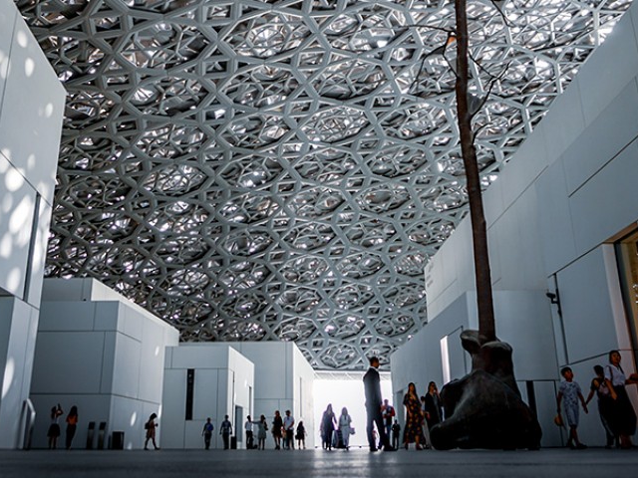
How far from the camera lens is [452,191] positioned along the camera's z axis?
39117mm

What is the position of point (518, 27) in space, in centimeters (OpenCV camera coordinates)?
(849, -899, 2655)

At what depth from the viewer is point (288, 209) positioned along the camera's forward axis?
133 feet

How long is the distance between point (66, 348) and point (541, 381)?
46.8 ft

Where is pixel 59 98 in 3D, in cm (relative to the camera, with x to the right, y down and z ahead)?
(-564, -307, 1404)

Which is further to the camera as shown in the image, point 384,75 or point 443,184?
point 443,184

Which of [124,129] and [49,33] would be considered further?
[124,129]

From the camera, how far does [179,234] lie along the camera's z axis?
41.7 metres

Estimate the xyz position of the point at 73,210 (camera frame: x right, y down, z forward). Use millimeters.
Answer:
(-14248, -1654, 37459)

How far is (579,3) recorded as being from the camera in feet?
82.8

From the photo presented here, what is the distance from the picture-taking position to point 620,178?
33.0 feet

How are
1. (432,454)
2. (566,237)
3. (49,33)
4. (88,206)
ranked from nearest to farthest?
(432,454) → (566,237) → (49,33) → (88,206)

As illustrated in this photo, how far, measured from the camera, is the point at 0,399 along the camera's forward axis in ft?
36.2

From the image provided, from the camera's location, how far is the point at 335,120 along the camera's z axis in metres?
33.1

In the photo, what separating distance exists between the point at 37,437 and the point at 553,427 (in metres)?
14.6

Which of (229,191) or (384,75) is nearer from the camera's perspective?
(384,75)

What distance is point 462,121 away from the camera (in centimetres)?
905

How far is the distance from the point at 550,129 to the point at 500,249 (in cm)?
453

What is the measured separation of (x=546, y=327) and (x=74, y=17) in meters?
20.1

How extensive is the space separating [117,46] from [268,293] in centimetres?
2742

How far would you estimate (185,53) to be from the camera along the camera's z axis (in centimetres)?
2702

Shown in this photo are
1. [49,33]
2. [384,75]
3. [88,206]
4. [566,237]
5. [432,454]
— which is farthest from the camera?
[88,206]

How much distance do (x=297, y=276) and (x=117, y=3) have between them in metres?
28.6
